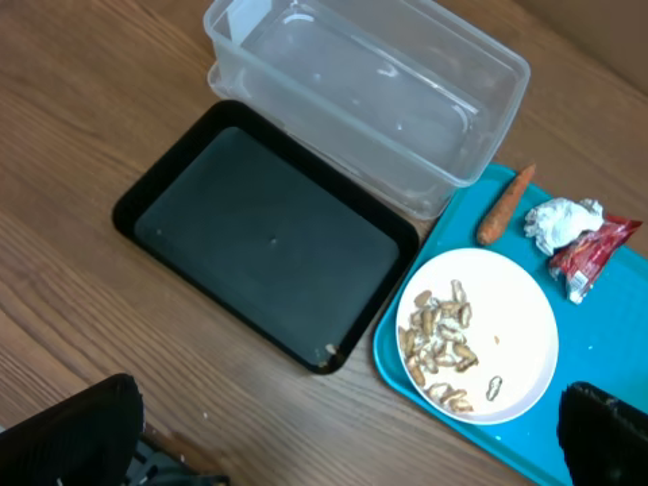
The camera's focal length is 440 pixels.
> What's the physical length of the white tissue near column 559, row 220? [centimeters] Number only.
8.9
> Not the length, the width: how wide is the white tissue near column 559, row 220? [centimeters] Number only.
5.3
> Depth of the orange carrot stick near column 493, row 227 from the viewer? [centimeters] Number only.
50.5
